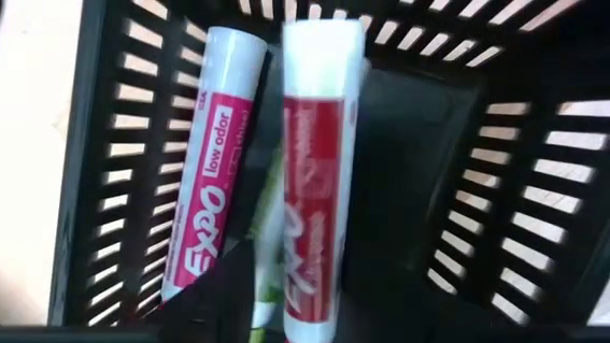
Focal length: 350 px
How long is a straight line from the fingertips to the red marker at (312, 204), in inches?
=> roughly 1.2 inches
